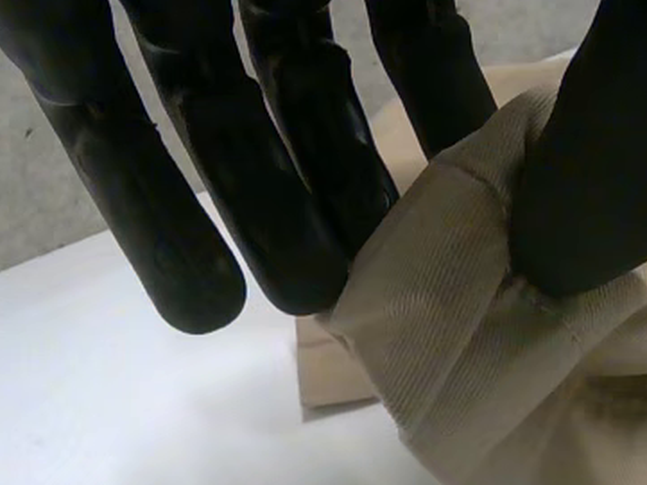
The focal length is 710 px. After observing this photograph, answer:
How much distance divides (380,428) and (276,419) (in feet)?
0.142

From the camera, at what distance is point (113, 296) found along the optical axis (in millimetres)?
455

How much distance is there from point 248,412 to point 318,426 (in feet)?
0.117

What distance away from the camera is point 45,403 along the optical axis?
0.327m

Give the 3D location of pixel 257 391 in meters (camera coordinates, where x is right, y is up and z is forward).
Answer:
(-0.025, -0.058, 0.272)

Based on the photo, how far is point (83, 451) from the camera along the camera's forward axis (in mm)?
272

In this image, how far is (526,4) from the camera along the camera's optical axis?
0.757 meters

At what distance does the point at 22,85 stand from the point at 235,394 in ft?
1.479

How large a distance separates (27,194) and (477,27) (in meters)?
0.466

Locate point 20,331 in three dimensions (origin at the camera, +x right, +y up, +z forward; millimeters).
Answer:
(-186, -56, 446)

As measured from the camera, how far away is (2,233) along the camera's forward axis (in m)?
0.641

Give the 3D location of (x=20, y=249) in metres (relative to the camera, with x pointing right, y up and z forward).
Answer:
(-0.266, -0.008, 0.647)

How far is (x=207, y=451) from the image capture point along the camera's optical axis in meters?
0.242

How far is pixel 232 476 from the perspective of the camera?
22.3 cm

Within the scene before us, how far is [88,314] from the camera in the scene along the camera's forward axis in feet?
1.428

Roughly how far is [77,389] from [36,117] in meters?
0.370

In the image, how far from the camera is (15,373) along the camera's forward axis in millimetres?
379
